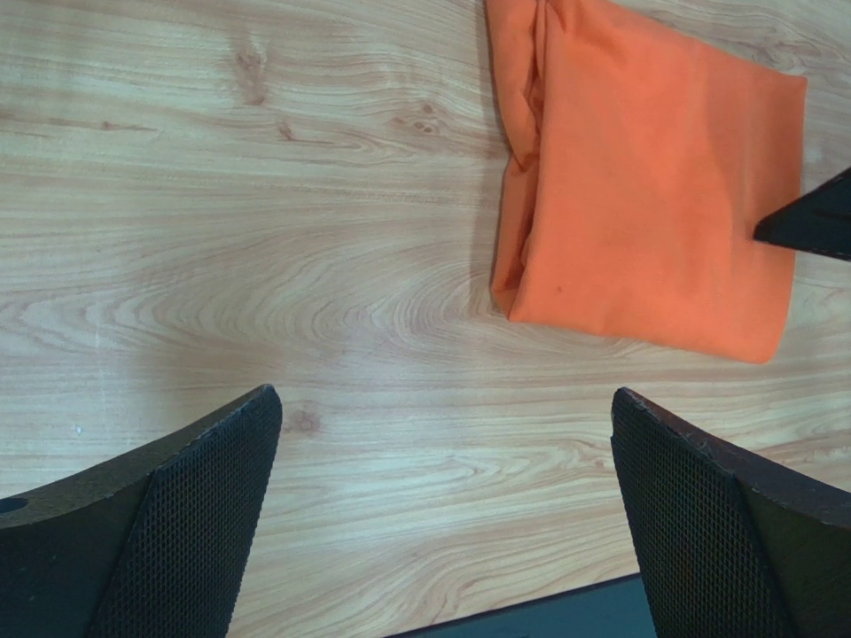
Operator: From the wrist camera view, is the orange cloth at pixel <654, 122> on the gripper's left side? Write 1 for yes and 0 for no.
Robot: 0
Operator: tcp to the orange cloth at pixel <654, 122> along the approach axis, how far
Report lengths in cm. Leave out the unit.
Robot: 24.1
